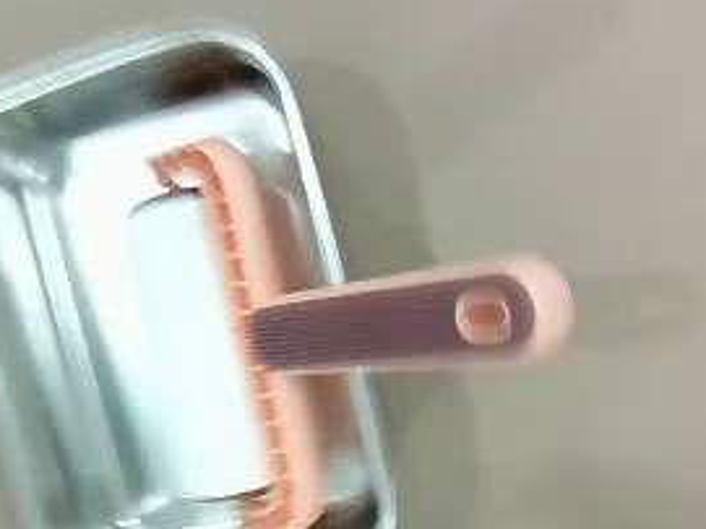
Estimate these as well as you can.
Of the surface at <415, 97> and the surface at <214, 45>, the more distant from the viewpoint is the surface at <415, 97>.
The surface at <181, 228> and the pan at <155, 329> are 4.0 cm apart.
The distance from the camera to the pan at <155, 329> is 32.6 cm.
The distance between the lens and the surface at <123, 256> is 35.5 cm.
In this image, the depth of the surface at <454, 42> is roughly 33.7 cm.
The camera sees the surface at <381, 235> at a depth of 34.4 cm.
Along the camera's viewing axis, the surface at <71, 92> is 30.9 cm out.
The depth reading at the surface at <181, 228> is 31.2 cm.
